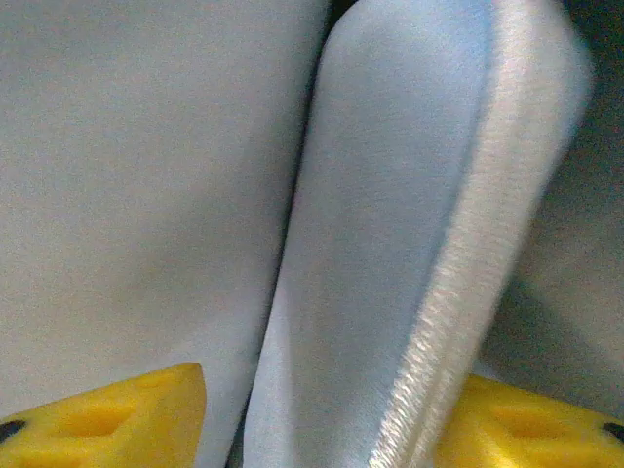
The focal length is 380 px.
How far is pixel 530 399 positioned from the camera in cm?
7.2

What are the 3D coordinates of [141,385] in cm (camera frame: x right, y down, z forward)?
(-3.5, 3.0, 7.8)

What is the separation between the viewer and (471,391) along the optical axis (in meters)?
0.075

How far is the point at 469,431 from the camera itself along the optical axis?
6.7 centimetres

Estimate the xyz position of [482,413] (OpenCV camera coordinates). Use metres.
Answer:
(0.030, 0.031, 0.067)

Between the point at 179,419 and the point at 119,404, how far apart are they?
1.3 cm

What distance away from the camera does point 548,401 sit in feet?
0.233

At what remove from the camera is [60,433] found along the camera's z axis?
2.49 inches

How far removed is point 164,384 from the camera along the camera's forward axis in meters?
0.079

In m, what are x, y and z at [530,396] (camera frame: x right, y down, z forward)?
(0.042, 0.031, 0.073)

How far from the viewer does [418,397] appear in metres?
0.068

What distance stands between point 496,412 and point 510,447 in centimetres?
1.2

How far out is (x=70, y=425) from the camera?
0.067 meters

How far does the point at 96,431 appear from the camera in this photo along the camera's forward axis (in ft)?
0.238
